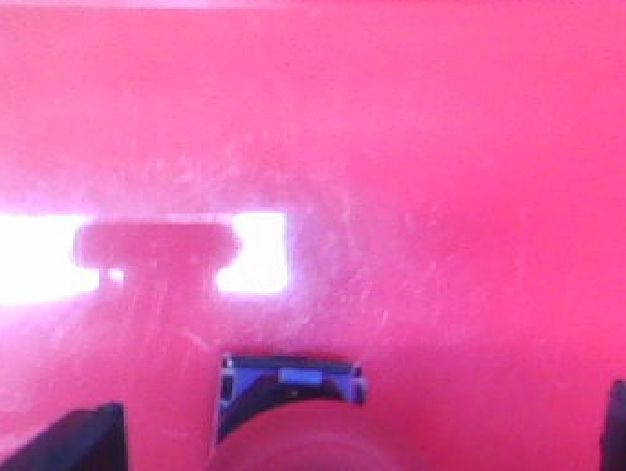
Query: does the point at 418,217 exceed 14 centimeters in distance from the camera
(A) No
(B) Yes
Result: B
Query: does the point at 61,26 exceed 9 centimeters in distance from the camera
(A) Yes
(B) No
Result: A
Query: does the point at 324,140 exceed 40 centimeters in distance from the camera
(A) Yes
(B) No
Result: B
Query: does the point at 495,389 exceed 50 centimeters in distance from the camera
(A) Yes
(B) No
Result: B
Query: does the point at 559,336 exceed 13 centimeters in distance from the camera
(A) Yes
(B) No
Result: A
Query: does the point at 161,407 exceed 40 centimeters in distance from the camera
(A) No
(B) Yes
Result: A
